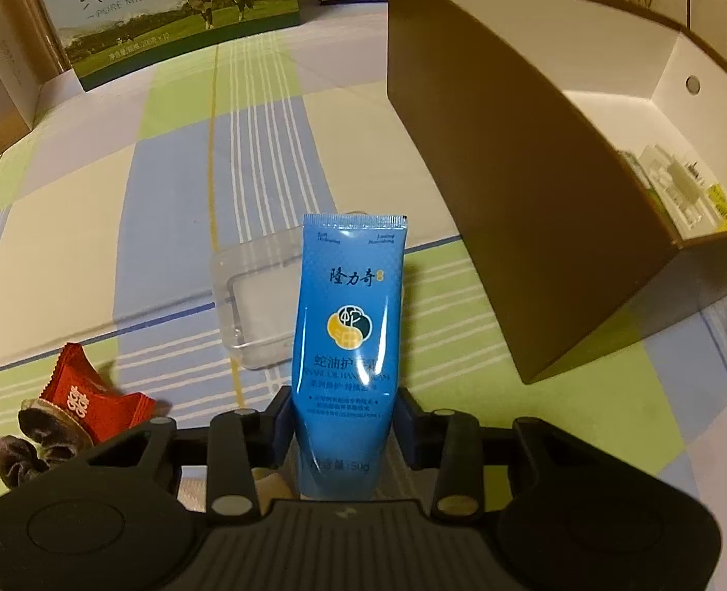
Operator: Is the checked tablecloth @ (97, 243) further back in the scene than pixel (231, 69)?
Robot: No.
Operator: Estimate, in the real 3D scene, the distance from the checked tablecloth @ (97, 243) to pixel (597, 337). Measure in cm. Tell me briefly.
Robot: The checked tablecloth @ (97, 243) and pixel (597, 337) are 29.0cm apart.
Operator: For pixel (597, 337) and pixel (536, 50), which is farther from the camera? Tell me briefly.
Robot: Between pixel (597, 337) and pixel (536, 50), the object deeper in the scene is pixel (536, 50).
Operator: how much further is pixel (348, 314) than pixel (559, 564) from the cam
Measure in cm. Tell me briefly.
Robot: The depth of pixel (348, 314) exceeds that of pixel (559, 564) by 10.3cm.
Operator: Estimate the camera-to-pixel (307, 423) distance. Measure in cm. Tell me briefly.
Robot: In this image, the depth of pixel (307, 423) is roughly 13.6cm.
